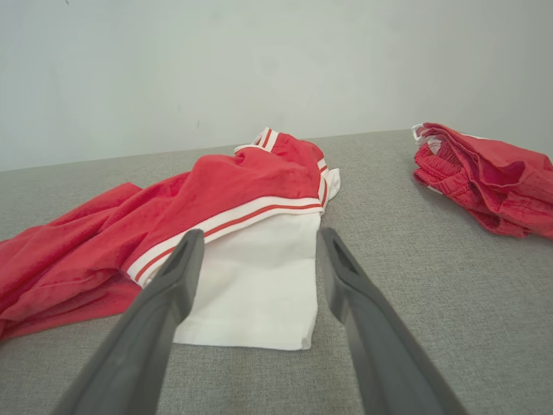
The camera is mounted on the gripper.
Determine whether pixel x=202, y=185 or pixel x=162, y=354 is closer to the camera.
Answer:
Pixel x=162, y=354 sits closer.
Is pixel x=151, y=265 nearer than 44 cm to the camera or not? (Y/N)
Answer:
Y
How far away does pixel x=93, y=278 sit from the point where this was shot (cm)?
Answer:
I'd say 18.2 cm.
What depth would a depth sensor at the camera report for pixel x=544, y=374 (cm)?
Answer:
About 15.2 cm from the camera.
